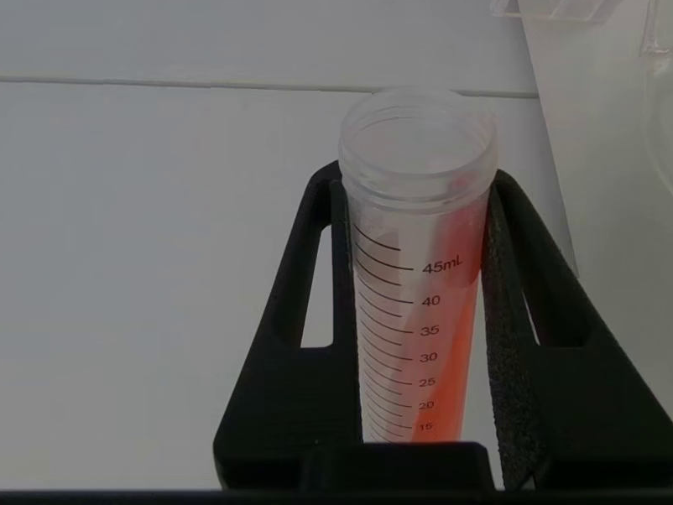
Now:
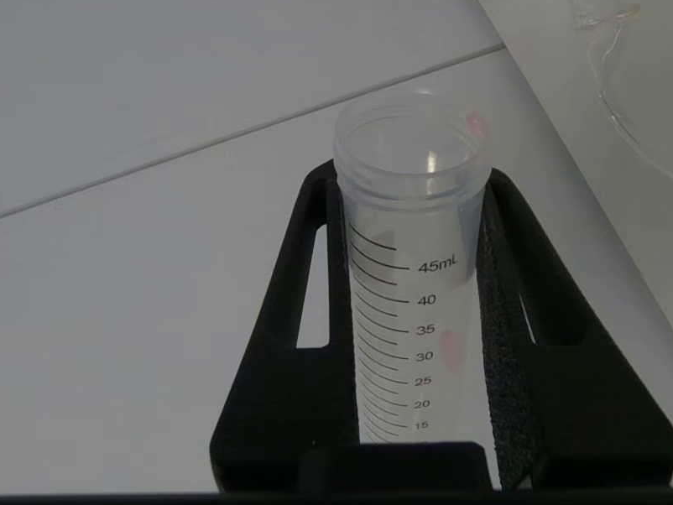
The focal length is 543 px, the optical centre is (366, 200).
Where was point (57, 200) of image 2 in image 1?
[49, 86]
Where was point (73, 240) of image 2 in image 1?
[50, 131]
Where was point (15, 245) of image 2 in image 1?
out of view
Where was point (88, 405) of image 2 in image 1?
[3, 299]
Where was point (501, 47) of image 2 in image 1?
[534, 96]
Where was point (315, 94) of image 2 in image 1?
[341, 76]
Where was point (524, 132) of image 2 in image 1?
[530, 184]
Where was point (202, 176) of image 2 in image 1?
[202, 115]
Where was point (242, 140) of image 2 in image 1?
[254, 94]
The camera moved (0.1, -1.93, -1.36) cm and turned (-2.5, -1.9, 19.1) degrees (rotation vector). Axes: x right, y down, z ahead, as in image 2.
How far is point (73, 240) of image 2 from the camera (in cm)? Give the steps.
Match in image 1: (50, 131)
Lens distortion: small
With the camera's turn undone = (50, 131) rotated by (2.5, 1.9, -19.1) degrees = (64, 212)
Parallax in y = 212 - 240 = -28 px
Pixels from centre = 212 - 200 = 12 px
Depth = (focal length × move down - pixels from centre × move ahead) / parallax = (543 × (-1.93) - 12 × (-1.36)) / (-28) = (-1047.99 - (-16.32)) / (-28) = -1031.67 / (-28) = 36.8 cm
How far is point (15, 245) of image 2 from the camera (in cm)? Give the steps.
Match in image 1: out of view, so can't triangulate
Depth ≈ 36.5 cm
